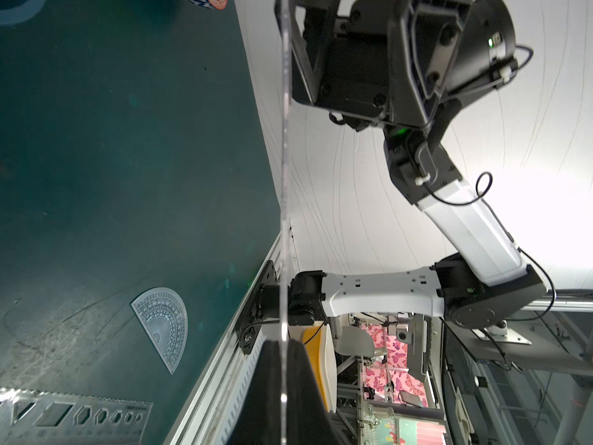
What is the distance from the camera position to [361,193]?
70.7cm

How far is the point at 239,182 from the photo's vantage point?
1.597ft

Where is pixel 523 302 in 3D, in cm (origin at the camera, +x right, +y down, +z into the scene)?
(30.8, 10.2, 35.7)

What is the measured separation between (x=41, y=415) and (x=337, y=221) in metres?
0.676

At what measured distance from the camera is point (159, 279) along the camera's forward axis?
11.21 inches

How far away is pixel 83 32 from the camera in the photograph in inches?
8.49

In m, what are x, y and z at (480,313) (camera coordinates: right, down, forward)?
(0.267, 0.124, 0.380)

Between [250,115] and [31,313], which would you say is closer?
[31,313]

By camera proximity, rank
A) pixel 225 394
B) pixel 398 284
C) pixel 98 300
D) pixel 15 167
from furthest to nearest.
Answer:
pixel 398 284 > pixel 225 394 > pixel 98 300 > pixel 15 167

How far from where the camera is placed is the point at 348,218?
75.2cm

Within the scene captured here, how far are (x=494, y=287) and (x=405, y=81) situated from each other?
34.6cm

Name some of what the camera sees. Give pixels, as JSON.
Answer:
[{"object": "ruler", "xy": [284, 154]}]

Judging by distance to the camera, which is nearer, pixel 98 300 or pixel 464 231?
pixel 98 300

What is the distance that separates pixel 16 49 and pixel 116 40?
10.0 centimetres

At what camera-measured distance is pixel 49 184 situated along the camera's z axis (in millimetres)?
186

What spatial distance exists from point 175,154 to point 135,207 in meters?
0.094

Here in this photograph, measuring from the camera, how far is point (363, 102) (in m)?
0.169

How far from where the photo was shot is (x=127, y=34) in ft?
0.856
